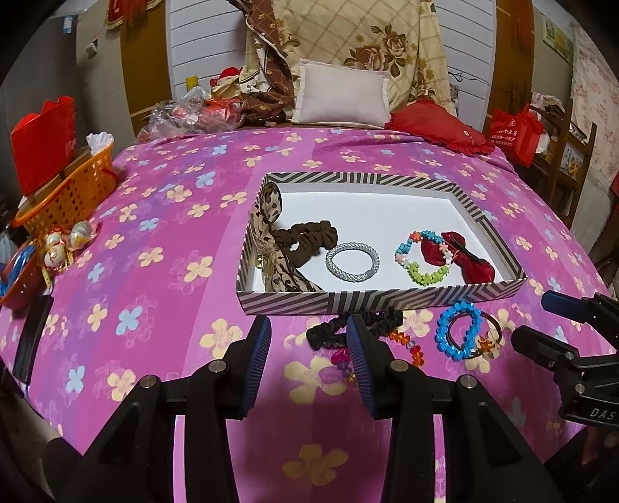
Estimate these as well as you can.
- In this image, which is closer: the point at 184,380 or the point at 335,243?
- The point at 184,380 is the nearer one.
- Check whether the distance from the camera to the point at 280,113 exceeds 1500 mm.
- no
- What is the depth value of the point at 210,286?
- Roughly 240 mm from the viewpoint.
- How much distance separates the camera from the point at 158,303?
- It's roughly 222 mm from the lens.
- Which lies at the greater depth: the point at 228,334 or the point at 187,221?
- The point at 187,221 is the more distant one.
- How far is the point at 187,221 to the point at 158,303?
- Straight line: 150 mm.
